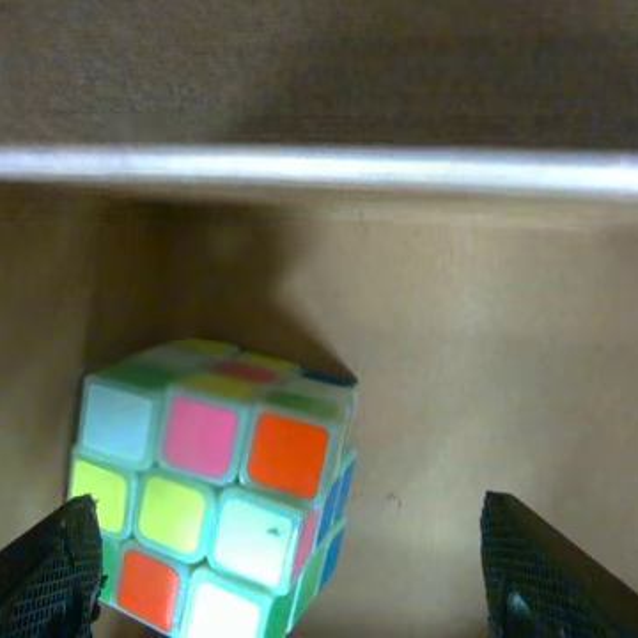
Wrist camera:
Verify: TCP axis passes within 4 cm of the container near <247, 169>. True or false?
false
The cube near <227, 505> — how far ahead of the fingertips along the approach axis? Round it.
Looks like 2 cm.
